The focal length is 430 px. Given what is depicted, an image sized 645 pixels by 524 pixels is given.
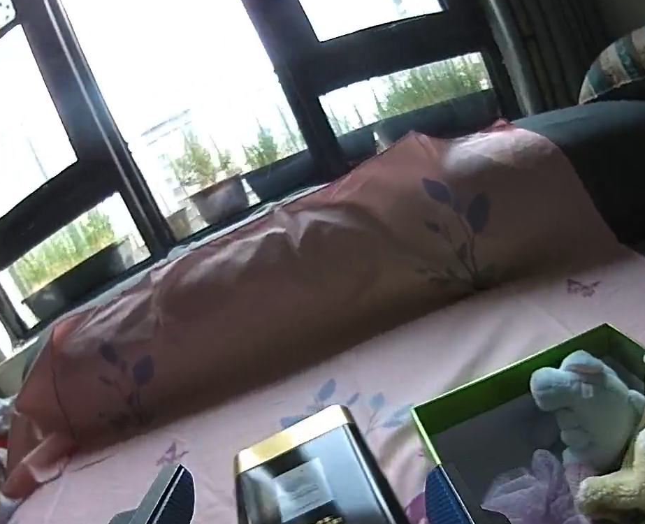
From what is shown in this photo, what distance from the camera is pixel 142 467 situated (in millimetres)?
516

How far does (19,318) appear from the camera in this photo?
1306 mm

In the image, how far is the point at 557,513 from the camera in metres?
0.219

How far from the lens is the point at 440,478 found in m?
0.097

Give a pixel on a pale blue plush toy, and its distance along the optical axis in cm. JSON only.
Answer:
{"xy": [588, 401], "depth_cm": 24.6}

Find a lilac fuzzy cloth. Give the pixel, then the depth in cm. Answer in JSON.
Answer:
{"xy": [546, 481], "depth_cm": 24.5}

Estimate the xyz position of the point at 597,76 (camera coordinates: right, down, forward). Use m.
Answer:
(0.629, -0.476, 0.801)

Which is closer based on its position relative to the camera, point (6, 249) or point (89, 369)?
point (89, 369)

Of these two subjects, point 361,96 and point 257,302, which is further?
point 361,96

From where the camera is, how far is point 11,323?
127.0 cm

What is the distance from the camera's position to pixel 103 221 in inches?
51.97

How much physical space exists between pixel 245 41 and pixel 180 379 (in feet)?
3.488

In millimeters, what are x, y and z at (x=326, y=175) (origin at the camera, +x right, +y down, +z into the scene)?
(14, -269, 1325)

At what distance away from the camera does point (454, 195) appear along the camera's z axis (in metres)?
0.626

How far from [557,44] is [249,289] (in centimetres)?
111.0

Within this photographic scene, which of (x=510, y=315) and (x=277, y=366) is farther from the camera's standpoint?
(x=277, y=366)

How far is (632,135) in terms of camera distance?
2.047 ft

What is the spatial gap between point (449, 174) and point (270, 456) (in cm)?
51.6

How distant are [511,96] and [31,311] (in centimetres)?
186.6
